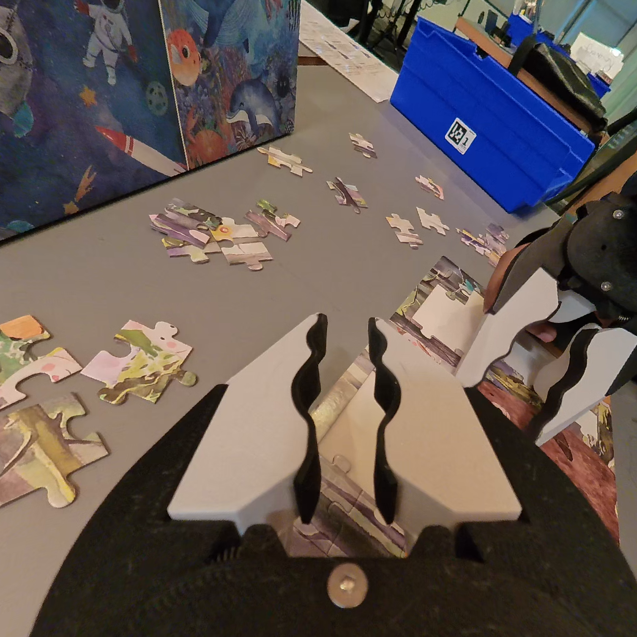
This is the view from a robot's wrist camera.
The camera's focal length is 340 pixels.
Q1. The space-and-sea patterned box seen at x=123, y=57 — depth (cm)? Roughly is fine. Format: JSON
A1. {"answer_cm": 20}

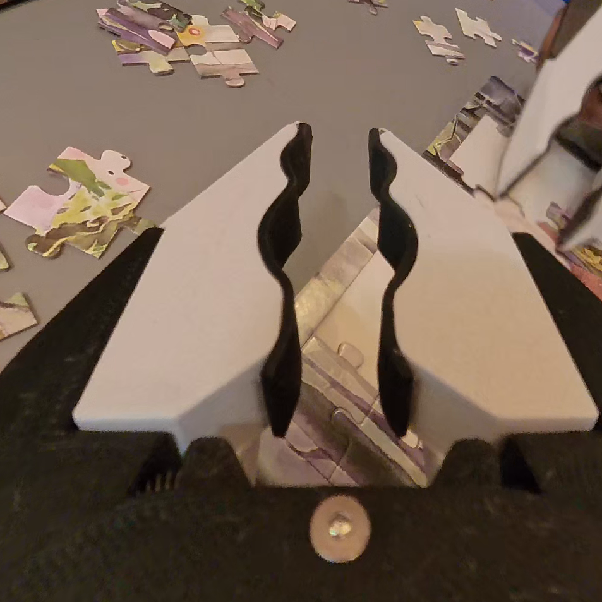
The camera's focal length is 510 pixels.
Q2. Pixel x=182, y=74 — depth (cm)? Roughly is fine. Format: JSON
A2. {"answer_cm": 22}

